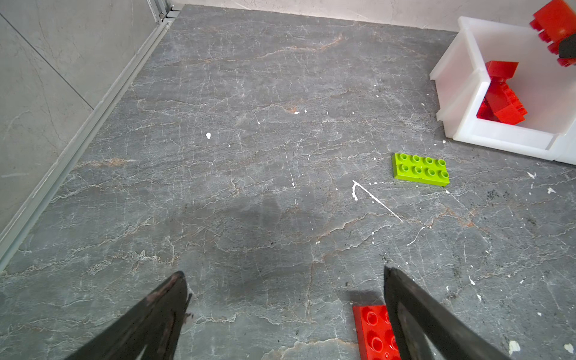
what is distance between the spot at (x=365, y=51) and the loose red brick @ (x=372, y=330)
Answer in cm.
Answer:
The direct distance between the spot at (x=365, y=51) and the loose red brick @ (x=372, y=330) works out to 40.7 centimetres.
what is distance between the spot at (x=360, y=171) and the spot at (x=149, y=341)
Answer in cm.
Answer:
The direct distance between the spot at (x=360, y=171) and the spot at (x=149, y=341) works out to 24.2 centimetres.
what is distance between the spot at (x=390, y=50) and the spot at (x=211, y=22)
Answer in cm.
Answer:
The direct distance between the spot at (x=390, y=50) and the spot at (x=211, y=22) works out to 35.9 centimetres.
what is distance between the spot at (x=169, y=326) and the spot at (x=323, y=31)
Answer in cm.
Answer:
The direct distance between the spot at (x=169, y=326) and the spot at (x=323, y=31) works out to 47.8 centimetres.
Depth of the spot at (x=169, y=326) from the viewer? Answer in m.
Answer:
The range from the camera to the spot at (x=169, y=326) is 0.082 metres.
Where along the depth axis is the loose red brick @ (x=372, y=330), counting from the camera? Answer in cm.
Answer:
From where the picture was taken, the loose red brick @ (x=372, y=330) is about 16.6 centimetres away.
